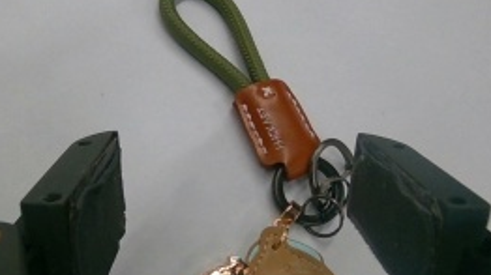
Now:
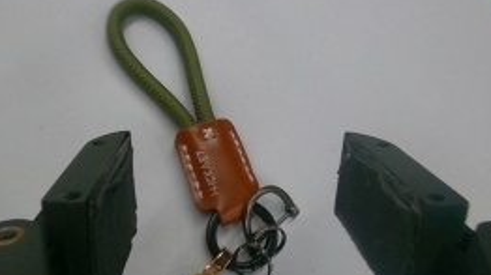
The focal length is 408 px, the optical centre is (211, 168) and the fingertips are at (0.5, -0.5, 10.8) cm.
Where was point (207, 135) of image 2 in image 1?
[266, 93]
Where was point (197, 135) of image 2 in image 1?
[257, 93]
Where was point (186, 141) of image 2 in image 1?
[246, 99]
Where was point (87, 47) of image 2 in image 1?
[140, 23]
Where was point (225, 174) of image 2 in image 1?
[287, 130]
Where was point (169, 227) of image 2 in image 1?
[234, 185]
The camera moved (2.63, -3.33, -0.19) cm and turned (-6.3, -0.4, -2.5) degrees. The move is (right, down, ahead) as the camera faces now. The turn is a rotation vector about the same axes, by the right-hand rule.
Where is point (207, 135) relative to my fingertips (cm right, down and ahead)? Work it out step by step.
Match in image 1: (266, 93)
Lens distortion: small
With the camera's turn undone = (266, 93) rotated by (6.3, 0.4, 2.5) degrees = (275, 48)
Shift in y = 48 - 135 = -87 px
Pixels from centre = 48 - 168 = -120 px
Depth = (focal length × move down - pixels from centre × move ahead) / shift = (408 × (-3.33) - (-120) × (-0.19)) / (-87) = (-1358.64 - 22.8) / (-87) = -1381.44 / (-87) = 15.9 cm
Right of the camera = (x - centre x) × depth / focal length = (207 - 211) × 15.9 / 408 = -0.2 cm
Down from the camera = (y - centre y) × depth / focal length = (135 - 168) × 15.9 / 408 = -1.3 cm
From the fingertips = (right, down, depth) - fingertips = (-0.2, -1.3, 15.9) - (0.5, -0.5, 10.8) = (-0.7, -0.8, 5.1) cm
Would closing now pinch that exact spot? no
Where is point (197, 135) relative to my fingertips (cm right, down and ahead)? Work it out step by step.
Match in image 1: (257, 93)
Lens distortion: small
With the camera's turn undone = (257, 93) rotated by (6.3, 0.4, 2.5) degrees = (265, 48)
Shift in y = 48 - 135 = -87 px
Pixels from centre = 48 - 168 = -120 px
Depth = (focal length × move down - pixels from centre × move ahead) / shift = (408 × (-3.33) - (-120) × (-0.19)) / (-87) = (-1358.64 - 22.8) / (-87) = -1381.44 / (-87) = 15.9 cm
Right of the camera = (x - centre x) × depth / focal length = (197 - 211) × 15.9 / 408 = -0.5 cm
Down from the camera = (y - centre y) × depth / focal length = (135 - 168) × 15.9 / 408 = -1.3 cm
From the fingertips = (right, down, depth) - fingertips = (-0.5, -1.3, 15.9) - (0.5, -0.5, 10.8) = (-1.0, -0.8, 5.1) cm
Would closing now pinch that exact spot? no
